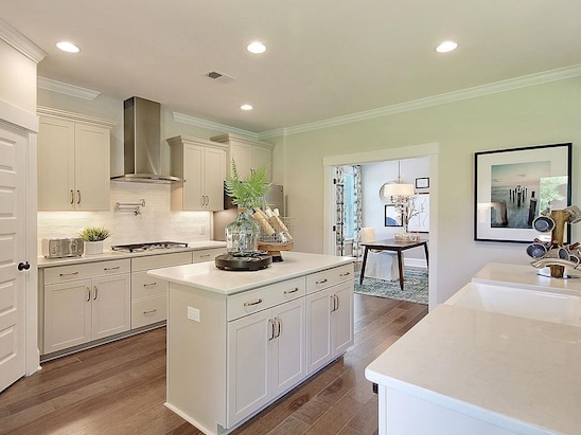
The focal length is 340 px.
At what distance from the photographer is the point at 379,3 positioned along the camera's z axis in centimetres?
223

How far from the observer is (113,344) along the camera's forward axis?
3.41 metres

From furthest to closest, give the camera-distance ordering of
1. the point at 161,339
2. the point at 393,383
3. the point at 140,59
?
the point at 161,339
the point at 140,59
the point at 393,383

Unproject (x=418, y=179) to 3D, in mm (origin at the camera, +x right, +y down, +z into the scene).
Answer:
(2987, -897, 7986)

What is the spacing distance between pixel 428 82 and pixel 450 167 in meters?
1.06

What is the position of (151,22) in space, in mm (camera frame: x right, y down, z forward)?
(-1010, -1412, 2409)

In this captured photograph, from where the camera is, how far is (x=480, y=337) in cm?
119

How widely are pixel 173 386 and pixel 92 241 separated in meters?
1.97

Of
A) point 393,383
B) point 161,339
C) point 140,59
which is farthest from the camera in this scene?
point 161,339

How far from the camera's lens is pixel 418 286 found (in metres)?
6.06

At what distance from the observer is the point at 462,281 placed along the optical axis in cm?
400

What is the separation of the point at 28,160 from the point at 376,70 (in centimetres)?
318

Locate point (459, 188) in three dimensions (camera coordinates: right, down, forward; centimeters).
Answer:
(198, -34, 401)

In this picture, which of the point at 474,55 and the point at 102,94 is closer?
the point at 474,55

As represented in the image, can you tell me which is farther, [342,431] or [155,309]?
[155,309]

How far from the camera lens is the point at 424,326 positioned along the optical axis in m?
1.29

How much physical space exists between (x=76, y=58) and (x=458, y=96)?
3.97m

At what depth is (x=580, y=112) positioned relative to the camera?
3340 mm

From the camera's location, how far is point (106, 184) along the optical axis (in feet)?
12.1

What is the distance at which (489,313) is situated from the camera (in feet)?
4.75

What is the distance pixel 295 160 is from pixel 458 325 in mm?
4473

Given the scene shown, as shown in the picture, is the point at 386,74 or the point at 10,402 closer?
the point at 10,402

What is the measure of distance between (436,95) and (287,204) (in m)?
2.70
